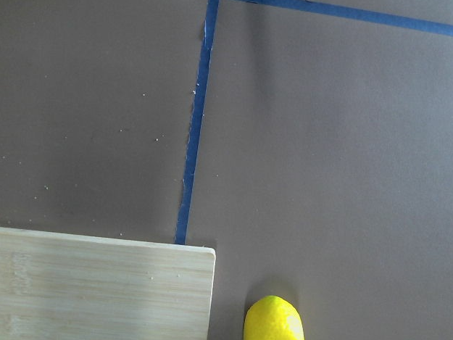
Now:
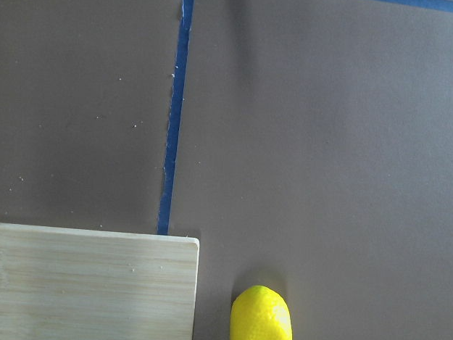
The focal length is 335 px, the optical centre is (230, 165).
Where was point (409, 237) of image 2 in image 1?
[417, 252]
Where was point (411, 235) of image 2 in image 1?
[419, 250]
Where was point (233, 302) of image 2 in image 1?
[246, 311]
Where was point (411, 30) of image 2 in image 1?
[421, 54]
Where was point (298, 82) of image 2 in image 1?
[313, 101]
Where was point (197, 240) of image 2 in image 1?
[213, 250]
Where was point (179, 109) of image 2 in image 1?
[199, 124]
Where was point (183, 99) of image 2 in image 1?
[203, 115]
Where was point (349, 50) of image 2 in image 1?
[362, 71]
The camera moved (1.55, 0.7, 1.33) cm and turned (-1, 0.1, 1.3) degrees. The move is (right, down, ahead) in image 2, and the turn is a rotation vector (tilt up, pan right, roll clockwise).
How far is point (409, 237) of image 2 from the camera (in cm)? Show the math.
In image 1: (417, 252)
Lens distortion: small
Without the rotation = (417, 252) rotated by (1, -0.1, -1.3) degrees = (417, 241)
Parallax in x = 417 − 409 = 8 px, too small to triangulate
Depth by eye ≈ 32.2 cm
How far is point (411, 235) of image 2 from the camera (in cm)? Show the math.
In image 1: (419, 250)
Lens distortion: small
Without the rotation = (419, 250) rotated by (1, -0.1, -1.3) degrees = (419, 239)
Parallax in x = 419 − 411 = 8 px, too small to triangulate
Depth by eye ≈ 32.2 cm
